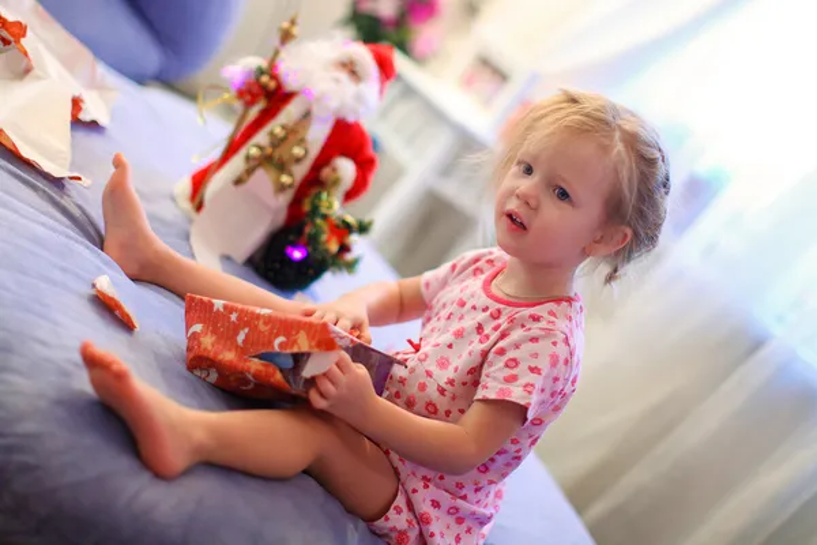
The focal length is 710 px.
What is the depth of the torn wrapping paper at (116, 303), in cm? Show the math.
Endpoints: (97, 276), (132, 331)
True size ≈ 6.2 cm
Size in the image = √((132 − 97)² + (331 − 276)²) = 65 px
Distance from the camera = focal length × true size / size in the image = 710 × 6.2 / 65 = 67.7 cm
